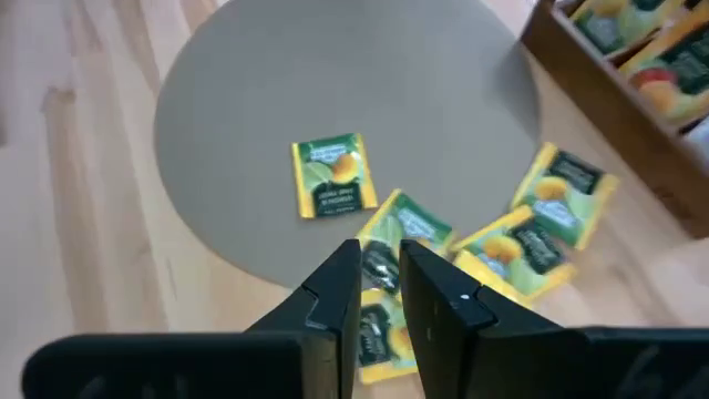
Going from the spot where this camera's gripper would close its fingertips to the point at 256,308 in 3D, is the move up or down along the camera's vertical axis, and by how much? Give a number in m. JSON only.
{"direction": "down", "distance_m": 0.068}

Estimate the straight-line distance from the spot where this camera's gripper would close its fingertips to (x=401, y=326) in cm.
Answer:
18.3

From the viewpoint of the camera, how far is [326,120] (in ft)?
1.129

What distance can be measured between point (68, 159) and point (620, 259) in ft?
1.645

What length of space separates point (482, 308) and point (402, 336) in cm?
22.1

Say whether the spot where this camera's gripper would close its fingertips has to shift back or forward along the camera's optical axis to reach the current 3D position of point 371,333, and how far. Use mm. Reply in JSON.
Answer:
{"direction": "forward", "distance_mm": 163}

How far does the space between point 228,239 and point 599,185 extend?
320mm

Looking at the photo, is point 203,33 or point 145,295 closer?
point 145,295

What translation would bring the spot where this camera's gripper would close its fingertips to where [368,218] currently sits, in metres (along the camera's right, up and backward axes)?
(0.003, 0.002, -0.197)

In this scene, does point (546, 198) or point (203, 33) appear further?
point (203, 33)

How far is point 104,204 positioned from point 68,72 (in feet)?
0.573

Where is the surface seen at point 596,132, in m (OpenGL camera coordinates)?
(0.222, 0.061, -0.326)

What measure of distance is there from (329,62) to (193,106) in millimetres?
144

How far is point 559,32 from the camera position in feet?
1.046

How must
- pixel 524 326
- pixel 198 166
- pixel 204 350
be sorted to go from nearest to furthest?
pixel 204 350, pixel 524 326, pixel 198 166

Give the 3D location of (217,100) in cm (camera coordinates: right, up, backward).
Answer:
(-13.5, 9.9, -36.0)

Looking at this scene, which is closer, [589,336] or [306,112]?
[589,336]

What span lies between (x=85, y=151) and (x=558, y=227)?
1.437 feet

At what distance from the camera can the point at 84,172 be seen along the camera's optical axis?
340mm

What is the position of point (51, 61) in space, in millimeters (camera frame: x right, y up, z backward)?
(-332, 152, -394)

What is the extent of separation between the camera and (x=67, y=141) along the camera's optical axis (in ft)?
1.160

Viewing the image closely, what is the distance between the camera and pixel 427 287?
8.2cm

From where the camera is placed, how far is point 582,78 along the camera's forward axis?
319 millimetres

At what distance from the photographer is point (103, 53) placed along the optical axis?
15.49 inches

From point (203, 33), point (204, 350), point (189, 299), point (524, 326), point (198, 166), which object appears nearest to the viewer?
point (204, 350)

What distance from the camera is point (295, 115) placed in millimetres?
348

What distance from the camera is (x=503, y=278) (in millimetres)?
280
